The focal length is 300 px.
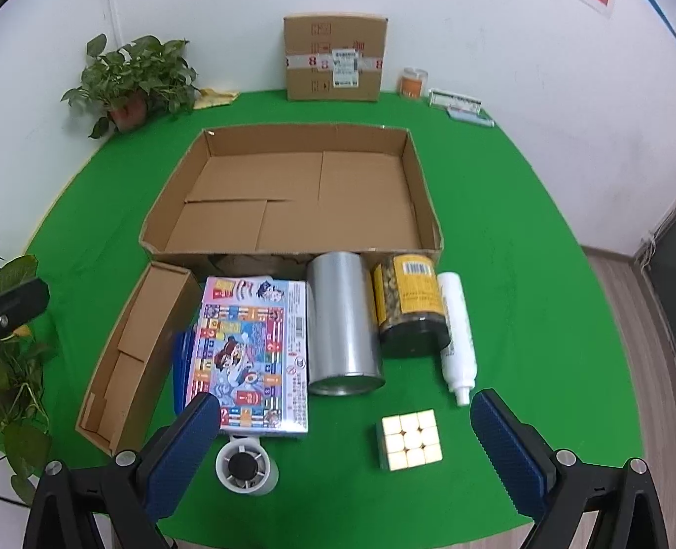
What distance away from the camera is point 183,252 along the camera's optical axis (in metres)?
0.358

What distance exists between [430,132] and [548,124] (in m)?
0.658

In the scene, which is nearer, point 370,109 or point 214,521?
point 214,521

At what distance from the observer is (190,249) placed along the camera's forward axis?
436mm

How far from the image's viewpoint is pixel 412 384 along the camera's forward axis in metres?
0.323

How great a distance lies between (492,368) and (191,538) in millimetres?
406

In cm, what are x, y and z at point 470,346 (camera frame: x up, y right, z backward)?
(-7.9, 15.0, -31.6)

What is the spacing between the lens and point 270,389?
0.892ft

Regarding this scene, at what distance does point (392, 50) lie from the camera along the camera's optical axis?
788 mm

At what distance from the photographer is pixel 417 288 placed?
0.312m

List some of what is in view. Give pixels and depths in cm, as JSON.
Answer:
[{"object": "gold cube", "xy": [410, 439], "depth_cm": 25.9}, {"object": "silver can", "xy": [344, 327], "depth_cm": 29.6}, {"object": "large open cardboard box", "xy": [423, 194], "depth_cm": 45.1}]

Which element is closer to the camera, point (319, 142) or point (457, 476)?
point (457, 476)

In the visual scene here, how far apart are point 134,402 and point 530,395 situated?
47.1 cm

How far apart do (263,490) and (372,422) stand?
0.441 ft

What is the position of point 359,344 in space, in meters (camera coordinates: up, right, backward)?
(-0.067, 0.020, -0.287)

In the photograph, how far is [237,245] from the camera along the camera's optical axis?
0.439 m

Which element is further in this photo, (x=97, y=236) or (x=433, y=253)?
(x=97, y=236)

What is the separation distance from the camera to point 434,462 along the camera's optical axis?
0.874ft
